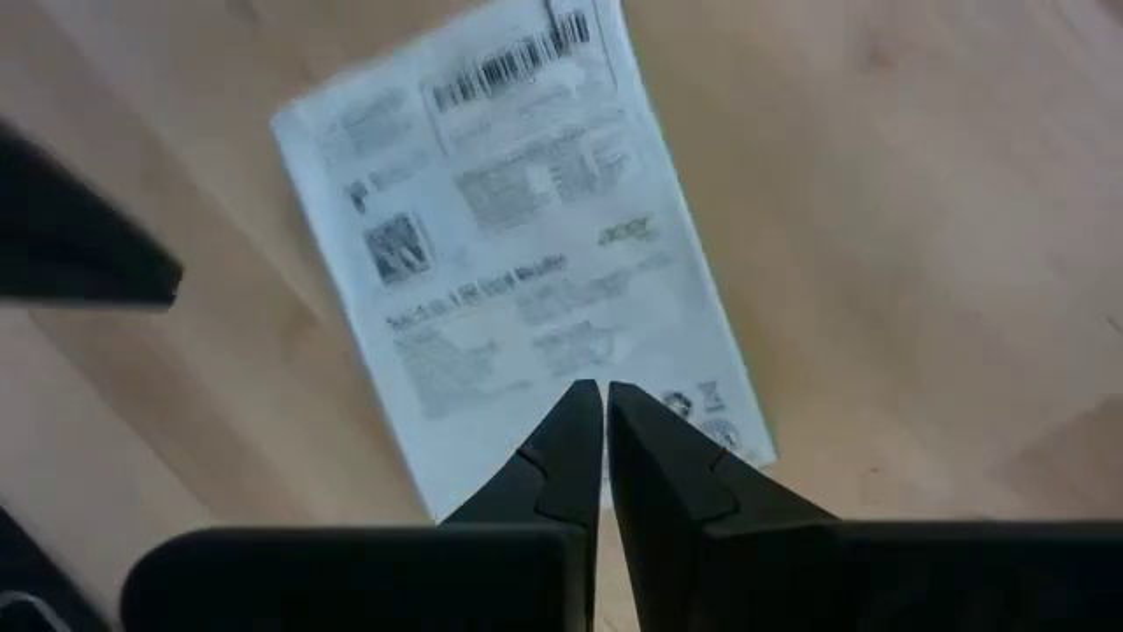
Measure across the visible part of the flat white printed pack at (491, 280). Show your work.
Actual size ≈ 8.3 cm
Edges: (353, 328), (688, 212)
Apparent size = √((688 - 353)² + (328 - 212)²) = 355 px
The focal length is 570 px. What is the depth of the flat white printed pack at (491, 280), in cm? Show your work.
Distance = focal length · actual size / apparent size = 570 · 8.3 / 355 = 13.3 cm
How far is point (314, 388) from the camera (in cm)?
16.2
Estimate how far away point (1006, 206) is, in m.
0.120
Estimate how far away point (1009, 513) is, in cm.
13.0
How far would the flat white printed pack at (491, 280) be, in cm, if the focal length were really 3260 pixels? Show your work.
Distance = focal length · actual size / apparent size = 3260 · 8.3 / 355 = 76.2 cm
